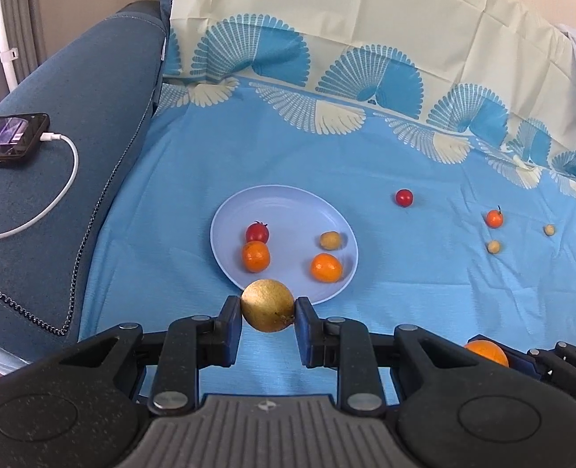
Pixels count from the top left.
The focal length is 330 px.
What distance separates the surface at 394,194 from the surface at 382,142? 15.4 centimetres
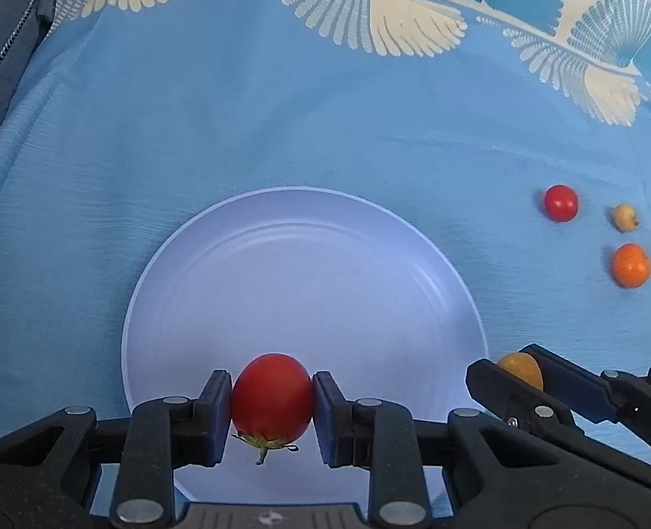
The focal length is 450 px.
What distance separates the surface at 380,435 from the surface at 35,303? 20.6 centimetres
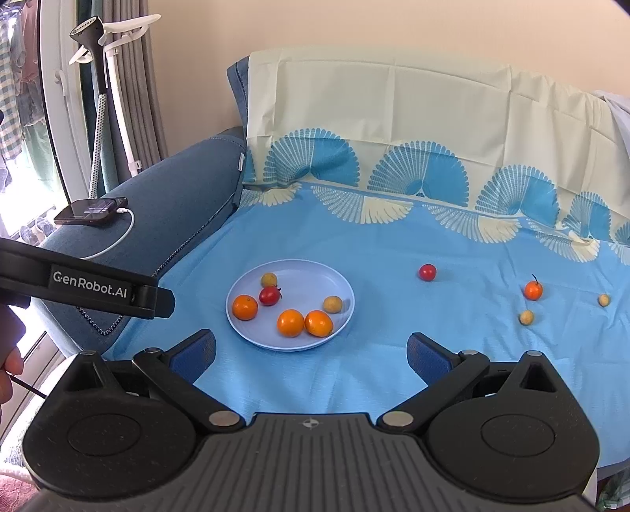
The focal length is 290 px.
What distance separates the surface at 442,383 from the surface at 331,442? 3.8 centimetres
